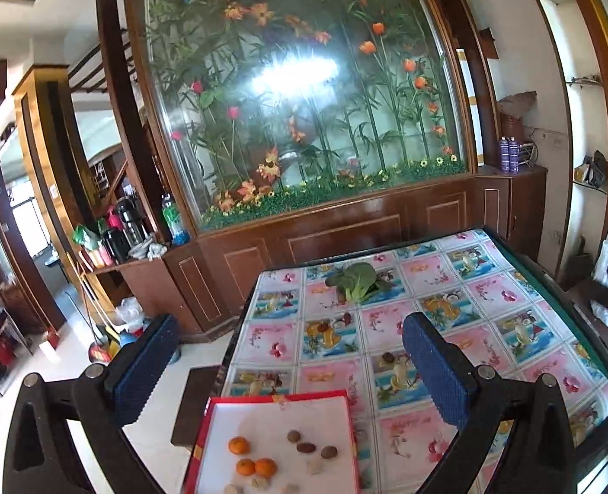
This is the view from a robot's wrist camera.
[request] Based on this photo, what's the distance between the small brown fruit seen at <387, 357> and point <228, 463>, in cm? Tell me briefly.
[reply] Roughly 35.8 centimeters.
[request] Are the camera and the small brown fruit seen at <387, 357> more than 20 centimeters apart?
[reply] Yes.
[request] What's the distance from my viewpoint to point <449, 167>, in cm? Answer in a sentence.
[reply] I'd estimate 141.9 centimeters.
[request] Roughly how much farther back than point <248, 61> is point <420, 186>, in cm? Answer in a sentence.
[reply] I'd say 22.6 centimeters.
[request] Tell me the distance from the viewpoint to point <428, 201>. Give it in cm. Tell me briefly.
[reply] 145.8 centimeters.
